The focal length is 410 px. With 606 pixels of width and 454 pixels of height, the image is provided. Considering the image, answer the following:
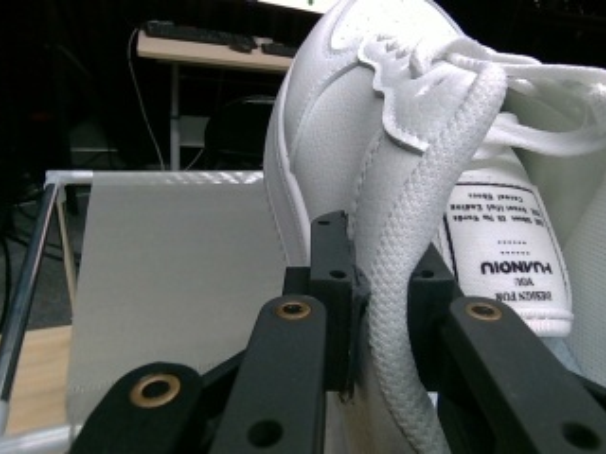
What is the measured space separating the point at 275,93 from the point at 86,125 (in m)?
0.941

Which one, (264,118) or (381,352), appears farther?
(264,118)

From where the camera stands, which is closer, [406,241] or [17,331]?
[406,241]

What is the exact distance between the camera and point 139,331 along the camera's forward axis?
0.228 meters

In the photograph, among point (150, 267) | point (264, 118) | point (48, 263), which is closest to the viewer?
point (150, 267)

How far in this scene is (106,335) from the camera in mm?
223

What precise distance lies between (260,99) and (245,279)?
2.406ft

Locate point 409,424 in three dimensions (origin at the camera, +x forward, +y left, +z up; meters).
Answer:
(0.077, -0.021, -0.038)

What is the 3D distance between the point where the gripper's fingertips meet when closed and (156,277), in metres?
0.195

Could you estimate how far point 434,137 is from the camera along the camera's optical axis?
3.34 inches

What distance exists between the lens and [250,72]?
1.994 metres

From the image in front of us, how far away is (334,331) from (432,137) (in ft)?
0.148

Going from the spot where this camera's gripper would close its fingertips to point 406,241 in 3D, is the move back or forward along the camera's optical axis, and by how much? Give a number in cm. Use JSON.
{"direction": "back", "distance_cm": 3.1}

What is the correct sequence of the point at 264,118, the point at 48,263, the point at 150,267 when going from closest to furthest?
the point at 150,267 < the point at 264,118 < the point at 48,263

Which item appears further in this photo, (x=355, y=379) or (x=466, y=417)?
(x=355, y=379)

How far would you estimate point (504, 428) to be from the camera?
5.1cm

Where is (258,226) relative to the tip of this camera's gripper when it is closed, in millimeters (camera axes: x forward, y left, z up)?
(234, 53, 8)

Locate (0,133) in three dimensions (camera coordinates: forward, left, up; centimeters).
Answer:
(176.0, 124.3, 38.7)

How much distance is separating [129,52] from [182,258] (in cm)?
185.9

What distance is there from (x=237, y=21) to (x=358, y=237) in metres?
2.208

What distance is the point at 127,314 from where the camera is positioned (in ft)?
0.780

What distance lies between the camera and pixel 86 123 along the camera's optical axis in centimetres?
206.7

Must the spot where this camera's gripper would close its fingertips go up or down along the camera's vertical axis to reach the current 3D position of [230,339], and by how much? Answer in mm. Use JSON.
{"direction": "down", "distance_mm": 56}

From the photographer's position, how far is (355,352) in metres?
0.086

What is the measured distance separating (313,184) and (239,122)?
892 millimetres

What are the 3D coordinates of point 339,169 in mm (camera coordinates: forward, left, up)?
(122, -11, 17)

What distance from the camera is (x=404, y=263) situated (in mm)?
81
